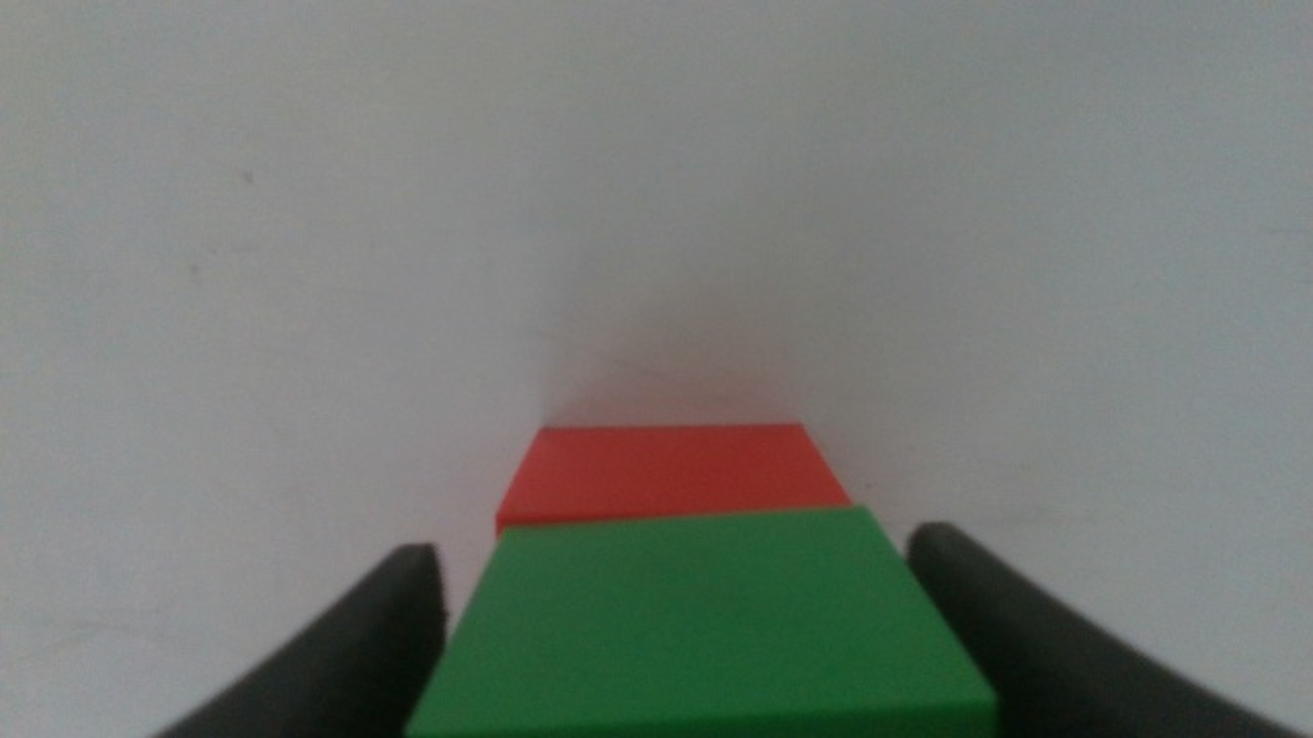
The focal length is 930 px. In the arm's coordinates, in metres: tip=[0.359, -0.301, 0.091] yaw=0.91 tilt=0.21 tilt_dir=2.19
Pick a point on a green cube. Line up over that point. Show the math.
Green cube: pixel (698, 628)
Going straight down, the gripper lands at: (661, 489)
Gap right in the picture ≈ -0.001 m
Gap up in the picture ≈ 0.009 m (as if seen from straight overhead; perspective puts the point's pixel below the landing spot)
Picture right, in the arm's axes = (cos(yaw), sin(yaw)) = (cos(0.91), sin(0.91)) = (0.614, 0.790)
Picture up, in the arm's axes = (-sin(yaw), cos(yaw)) = (-0.790, 0.614)
Move = gap right * picture right + gap up * picture up = -0.001 * (0.614, 0.790) + 0.009 * (-0.790, 0.614) = (-0.008, 0.005) m
Goal = tip + move = (0.359, -0.301) + (-0.008, 0.005) = (0.351, -0.296) m
Distance to move = sqrt((-0.008)^2 + 0.005^2) = 0.009 m
Already lined up (within 0.02 m)? 0.009 < 0.02, so yes
